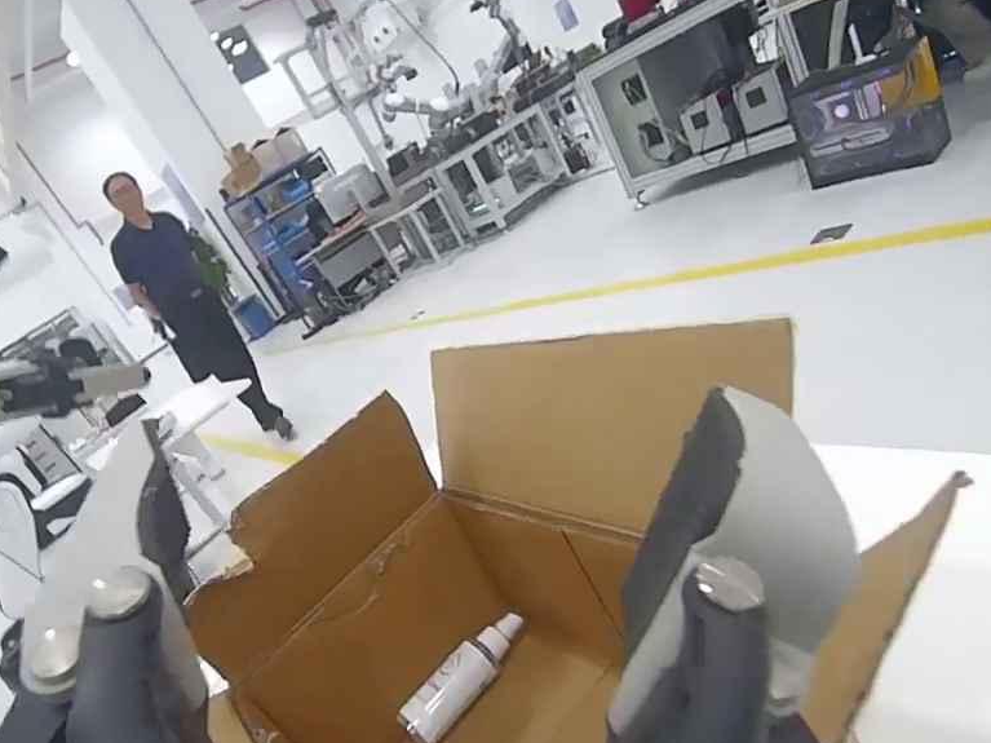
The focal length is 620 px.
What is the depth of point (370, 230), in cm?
535.1
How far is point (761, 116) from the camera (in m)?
2.908
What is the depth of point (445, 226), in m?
5.352
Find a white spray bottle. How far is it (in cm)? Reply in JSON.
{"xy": [461, 685], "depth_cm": 51.2}
